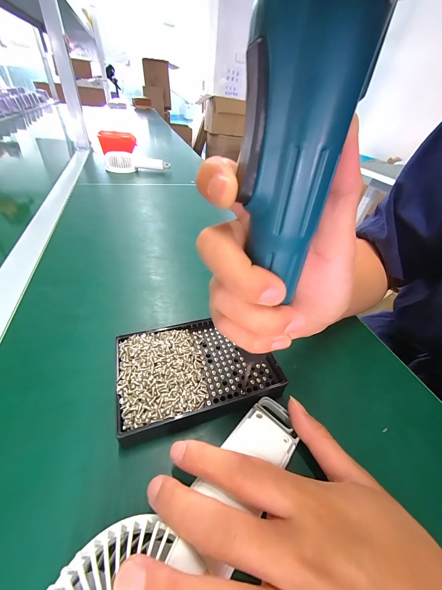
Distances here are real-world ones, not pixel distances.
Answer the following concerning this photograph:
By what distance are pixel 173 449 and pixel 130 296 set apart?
0.19 meters

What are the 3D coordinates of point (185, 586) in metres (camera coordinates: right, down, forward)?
(-0.014, 0.117, 0.091)

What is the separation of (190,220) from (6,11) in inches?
73.83

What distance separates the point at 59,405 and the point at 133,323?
3.83 inches

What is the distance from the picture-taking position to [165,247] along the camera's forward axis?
379 millimetres

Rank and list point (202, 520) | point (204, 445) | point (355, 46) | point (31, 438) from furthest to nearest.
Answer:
point (31, 438) > point (204, 445) > point (202, 520) > point (355, 46)

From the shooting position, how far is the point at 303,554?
0.11m

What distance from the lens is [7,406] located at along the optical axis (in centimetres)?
17.7

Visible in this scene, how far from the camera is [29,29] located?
4.379ft

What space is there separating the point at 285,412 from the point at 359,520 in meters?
0.07

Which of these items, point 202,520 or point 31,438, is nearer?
point 202,520

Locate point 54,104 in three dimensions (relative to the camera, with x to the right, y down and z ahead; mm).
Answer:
(-1223, -1403, 1664)

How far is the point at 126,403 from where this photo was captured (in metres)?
0.17

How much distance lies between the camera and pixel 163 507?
4.76 inches

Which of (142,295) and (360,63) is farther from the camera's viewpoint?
(142,295)

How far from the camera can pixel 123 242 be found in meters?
0.38

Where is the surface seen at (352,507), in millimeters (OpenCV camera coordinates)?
(71, 115, 122)

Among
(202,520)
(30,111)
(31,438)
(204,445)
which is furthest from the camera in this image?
(30,111)

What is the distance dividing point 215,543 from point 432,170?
0.34m

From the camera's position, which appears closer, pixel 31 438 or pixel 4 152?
pixel 31 438

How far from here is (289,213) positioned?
9.7 cm

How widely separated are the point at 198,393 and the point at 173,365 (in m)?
0.03

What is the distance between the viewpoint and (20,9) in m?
1.17
